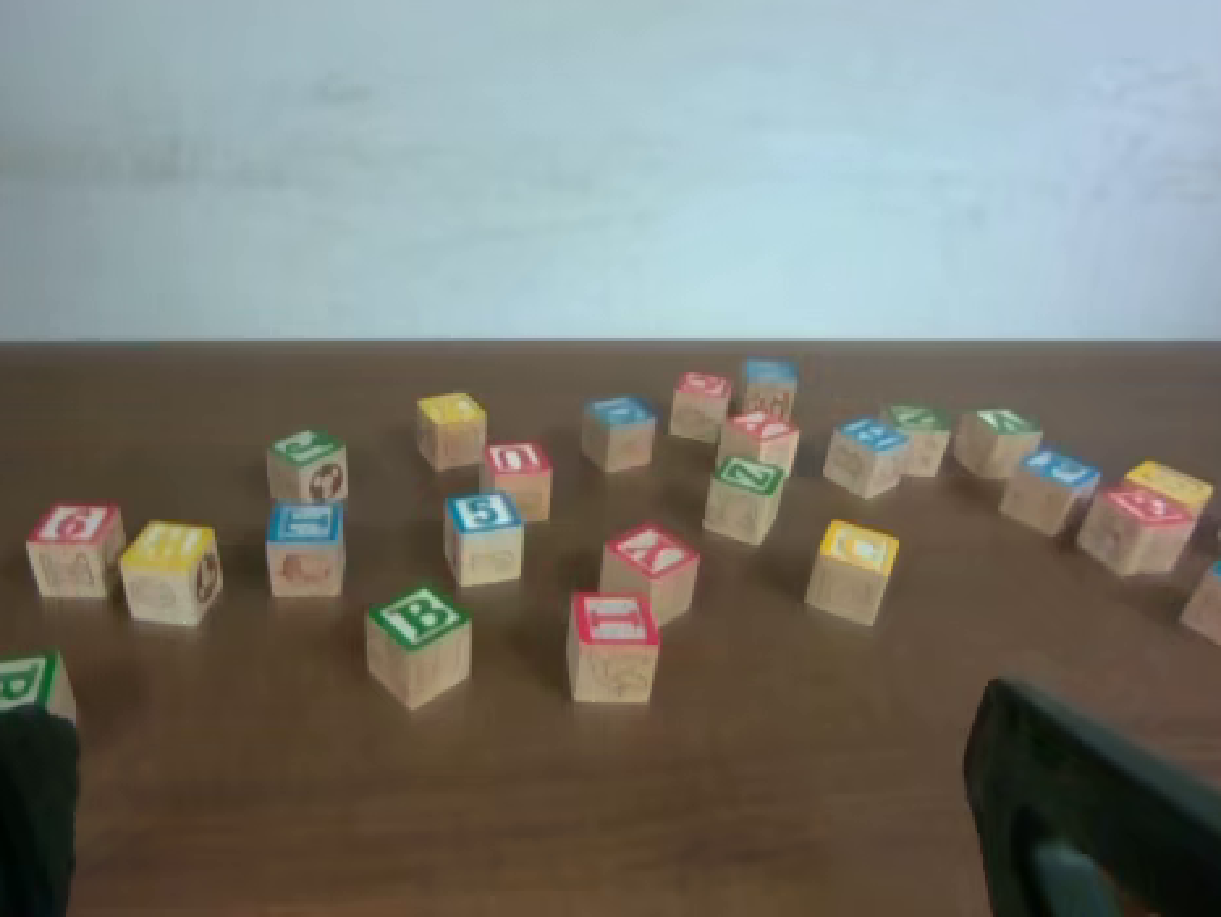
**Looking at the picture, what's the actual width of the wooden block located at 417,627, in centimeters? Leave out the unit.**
4.5

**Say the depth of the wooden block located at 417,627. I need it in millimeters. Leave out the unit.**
319

